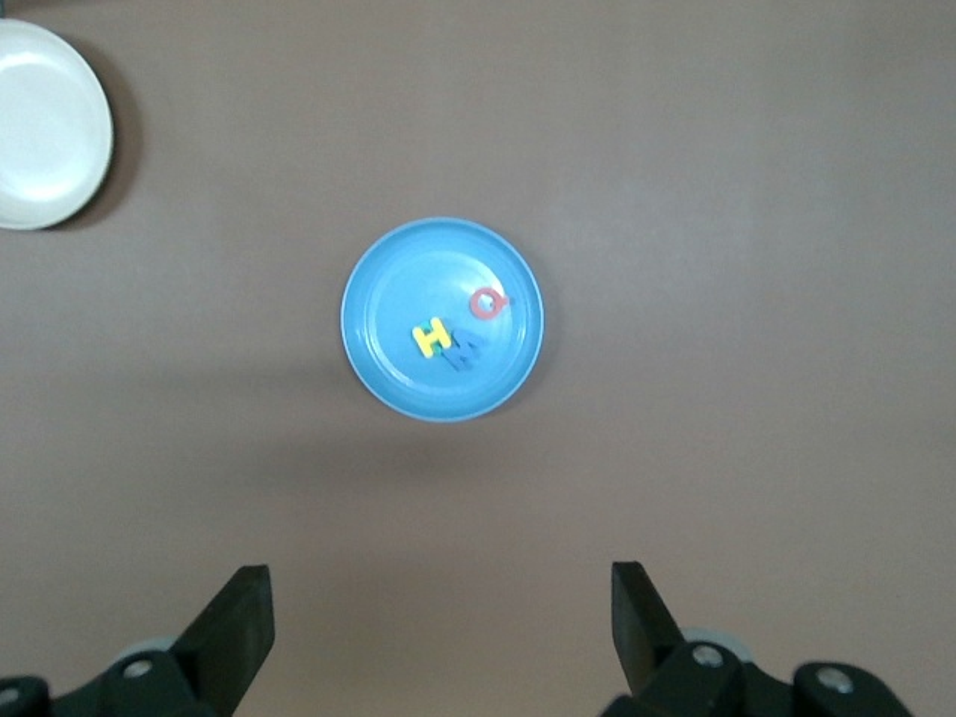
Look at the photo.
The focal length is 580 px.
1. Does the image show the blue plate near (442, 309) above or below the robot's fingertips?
Above
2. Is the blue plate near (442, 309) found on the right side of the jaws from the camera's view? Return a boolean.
False
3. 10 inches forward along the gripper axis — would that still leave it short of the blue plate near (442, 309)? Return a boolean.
True
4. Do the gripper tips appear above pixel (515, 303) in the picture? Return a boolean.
False
